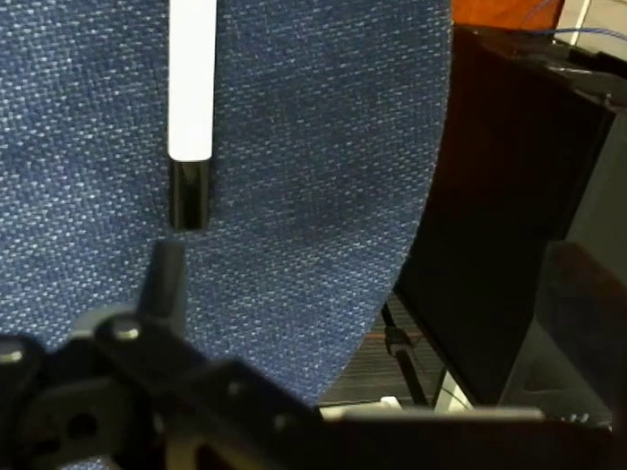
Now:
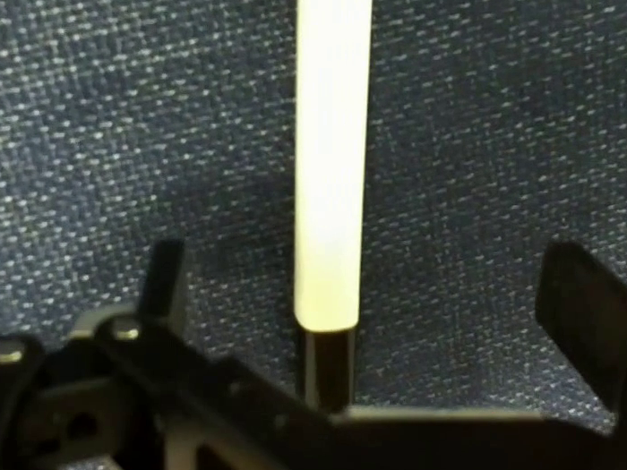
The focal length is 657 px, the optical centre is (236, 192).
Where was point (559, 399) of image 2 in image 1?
[360, 232]
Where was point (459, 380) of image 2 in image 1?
[288, 212]
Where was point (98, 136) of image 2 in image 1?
[30, 11]
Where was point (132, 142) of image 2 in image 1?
[55, 18]
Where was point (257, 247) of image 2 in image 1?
[143, 102]
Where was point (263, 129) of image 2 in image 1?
[148, 15]
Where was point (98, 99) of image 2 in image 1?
out of view
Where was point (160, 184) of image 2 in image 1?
[75, 50]
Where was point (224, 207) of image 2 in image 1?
[120, 70]
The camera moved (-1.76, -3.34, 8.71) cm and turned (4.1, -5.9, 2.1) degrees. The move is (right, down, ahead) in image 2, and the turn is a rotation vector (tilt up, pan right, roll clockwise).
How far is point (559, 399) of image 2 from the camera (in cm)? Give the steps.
Same point in image 1: (360, 232)
Lens distortion: small
Corrected for the turn = (360, 232) rotated by (-4.1, 5.9, -2.1) degrees = (435, 275)
Disparity in x = 435 - 559 = -124 px
Pixels from centre = 435 - 236 = 199 px
Depth = (focal length × move right - pixels from centre × move ahead) / disparity = (657 × (-1.76) - 199 × 8.71) / (-124) = (-1156.32 - 1733.29) / (-124) = -2889.61 / (-124) = 23.3 cm
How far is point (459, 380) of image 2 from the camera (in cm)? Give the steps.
Same point in image 1: (288, 212)
Lens distortion: small
Corrected for the turn = (288, 212) rotated by (-4.1, 5.9, -2.1) degrees = (359, 257)
Disparity in y = 257 - 380 = -123 px
Pixels from centre = 257 - 192 = 65 px
Depth = (focal length × move down - pixels from centre × move ahead) / disparity = (657 × (-3.34) - 65 × 8.71) / (-123) = (-2194.38 - 566.15) / (-123) = -2760.53 / (-123) = 22.4 cm
